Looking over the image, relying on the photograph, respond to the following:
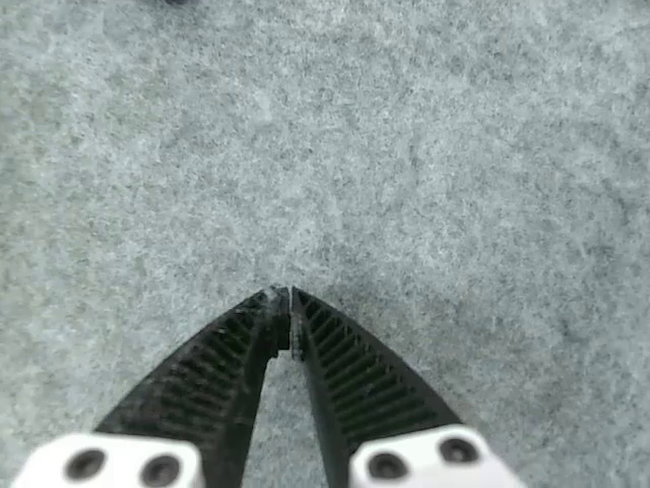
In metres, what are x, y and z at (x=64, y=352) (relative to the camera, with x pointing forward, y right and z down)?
(0.132, -0.073, 0.033)

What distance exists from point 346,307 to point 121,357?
6.7 cm

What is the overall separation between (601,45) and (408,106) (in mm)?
68

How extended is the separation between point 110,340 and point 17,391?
1.14 inches

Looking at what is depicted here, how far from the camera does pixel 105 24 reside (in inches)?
5.47

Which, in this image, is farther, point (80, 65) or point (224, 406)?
point (80, 65)

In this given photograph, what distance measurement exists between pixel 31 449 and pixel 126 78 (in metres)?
0.110

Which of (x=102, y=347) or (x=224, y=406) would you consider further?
(x=102, y=347)

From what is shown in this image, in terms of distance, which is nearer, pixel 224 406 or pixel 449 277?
pixel 224 406

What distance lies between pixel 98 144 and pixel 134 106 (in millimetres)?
16

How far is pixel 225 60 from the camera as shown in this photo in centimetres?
14.1

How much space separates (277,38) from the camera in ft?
0.469

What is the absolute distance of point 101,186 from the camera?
0.136 meters

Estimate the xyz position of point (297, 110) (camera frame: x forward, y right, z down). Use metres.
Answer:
(0.142, -0.007, -0.039)

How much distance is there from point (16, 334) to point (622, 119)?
0.644ft

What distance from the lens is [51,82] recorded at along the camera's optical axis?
137 millimetres

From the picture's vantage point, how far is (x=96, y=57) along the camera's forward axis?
138mm

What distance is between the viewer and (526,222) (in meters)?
0.144

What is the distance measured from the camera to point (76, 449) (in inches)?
2.89

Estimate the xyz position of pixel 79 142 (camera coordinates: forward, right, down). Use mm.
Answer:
(136, -70, -28)

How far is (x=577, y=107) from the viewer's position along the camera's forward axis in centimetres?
14.8
